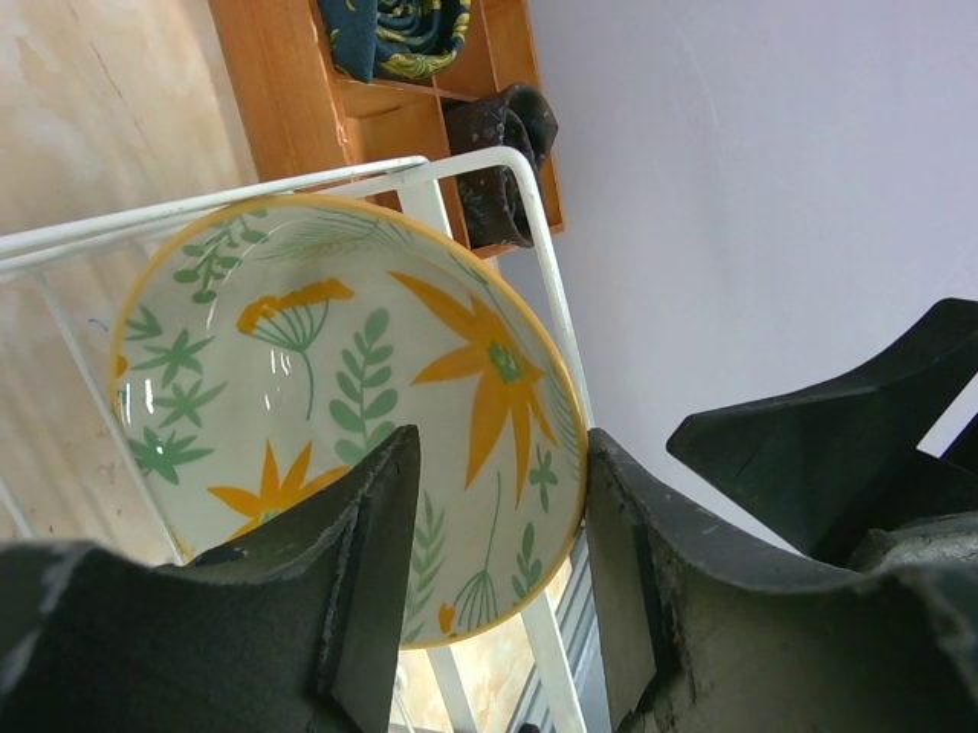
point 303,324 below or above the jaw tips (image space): above
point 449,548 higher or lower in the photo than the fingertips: lower
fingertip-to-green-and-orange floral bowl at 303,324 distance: 7.0cm
